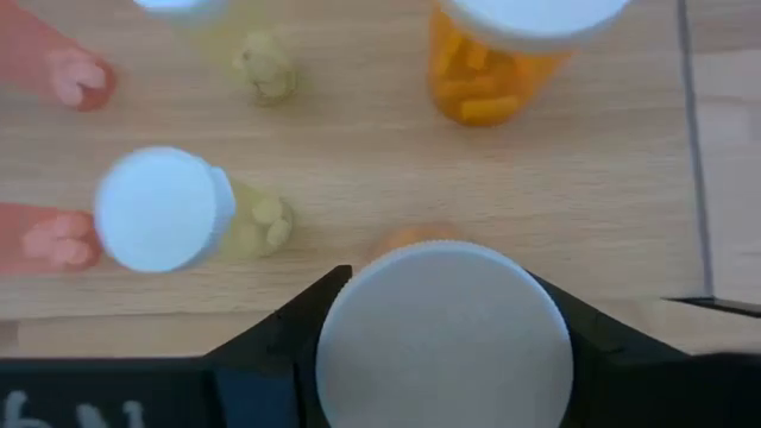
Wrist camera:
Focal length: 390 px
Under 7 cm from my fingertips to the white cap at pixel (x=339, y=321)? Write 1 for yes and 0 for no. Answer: 1
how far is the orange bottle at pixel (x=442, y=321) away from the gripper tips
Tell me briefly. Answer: Looks like 3.7 cm.
